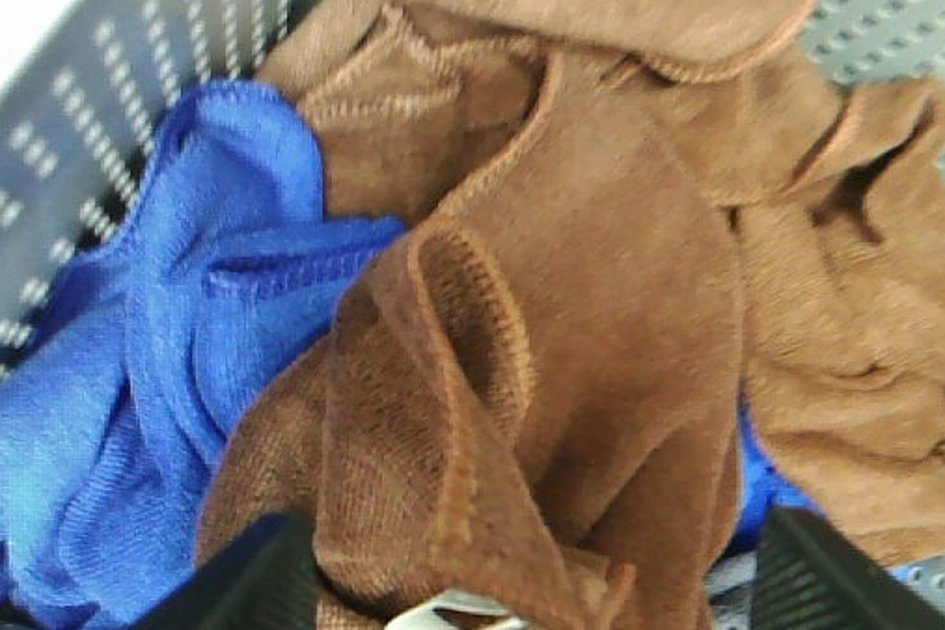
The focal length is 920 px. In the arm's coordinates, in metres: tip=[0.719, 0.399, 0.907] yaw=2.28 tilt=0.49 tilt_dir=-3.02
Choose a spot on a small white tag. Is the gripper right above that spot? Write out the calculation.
Small white tag: at (416, 629)
Where the gripper would land: (524, 572)
Offset right in the image: about -0.006 m
Offset up in the image: about -0.018 m
Image right, in the arm's axes = (cos(yaw), sin(yaw)) = (cos(2.28), sin(2.28)) = (-0.651, 0.759)
Image up, in the arm's axes = (-sin(yaw), cos(yaw)) = (-0.759, -0.651)
Move = offset right * image right + offset up * image up = -0.006 * (-0.651, 0.759) + (-0.018) * (-0.759, -0.651) = (0.018, 0.007) m
New position = tip + move = (0.719, 0.399) + (0.018, 0.007) = (0.737, 0.406) m
Length of the move = sqrt(0.018^2 + 0.007^2) = 0.019 m
Lined up (within 0.02 m)? 0.019 < 0.02, so yes
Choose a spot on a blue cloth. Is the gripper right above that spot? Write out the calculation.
Blue cloth: at (77, 470)
Where the gripper would land: (524, 572)
Offset right in the image: about -0.068 m
Offset up in the image: about 0.005 m
Image right, in the arm's axes = (cos(yaw), sin(yaw)) = (cos(2.28), sin(2.28)) = (-0.651, 0.759)
Image up, in the arm's axes = (-sin(yaw), cos(yaw)) = (-0.759, -0.651)
Move = offset right * image right + offset up * image up = -0.068 * (-0.651, 0.759) + 0.005 * (-0.759, -0.651) = (0.040, -0.055) m
New position = tip + move = (0.719, 0.399) + (0.040, -0.055) = (0.759, 0.344) m
Length of the move = sqrt(0.040^2 + (-0.055)^2) = 0.068 m
Lined up (within 0.02 m)? 0.068 >= 0.02, so no
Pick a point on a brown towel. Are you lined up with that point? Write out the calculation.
Brown towel: at (569, 437)
Where the gripper would land: (524, 572)
Offset right in the image: about 0.036 m
Offset up in the image: about 0.013 m
Image right, in the arm's axes = (cos(yaw), sin(yaw)) = (cos(2.28), sin(2.28)) = (-0.651, 0.759)
Image up, in the arm's axes = (-sin(yaw), cos(yaw)) = (-0.759, -0.651)
Move = offset right * image right + offset up * image up = 0.036 * (-0.651, 0.759) + 0.013 * (-0.759, -0.651) = (-0.033, 0.019) m
New position = tip + move = (0.719, 0.399) + (-0.033, 0.019) = (0.686, 0.418) m
Length of the move = sqrt((-0.033)^2 + 0.019^2) = 0.038 m
Lined up (within 0.02 m)? 0.038 >= 0.02, so no
